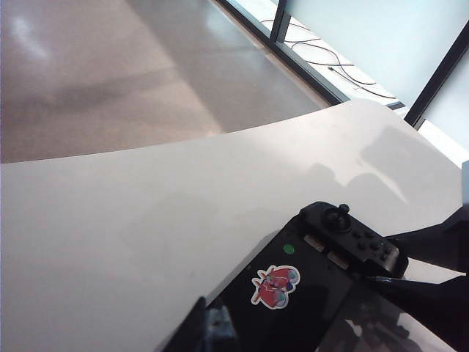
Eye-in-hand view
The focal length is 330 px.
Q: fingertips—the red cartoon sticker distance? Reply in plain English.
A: I estimate 195mm.
